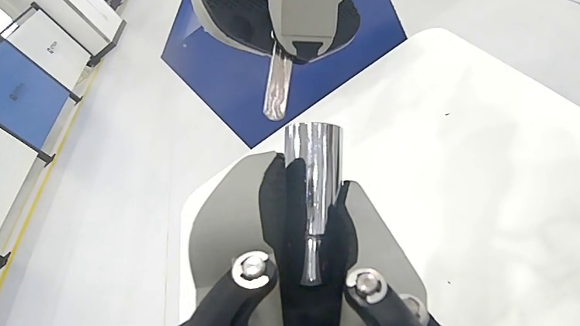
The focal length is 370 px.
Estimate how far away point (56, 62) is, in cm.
487.0
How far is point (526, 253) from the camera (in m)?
0.35
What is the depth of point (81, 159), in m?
3.40
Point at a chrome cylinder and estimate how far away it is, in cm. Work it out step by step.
Location: (315, 142)
Edge pixels: (312, 123), (312, 285)
Apparent span = 285 - 123 = 162 px
Physical span ≈ 4.8 cm
Depth = focal length · physical span / apparent span = 370 · 4.8 / 162 = 11.0 cm
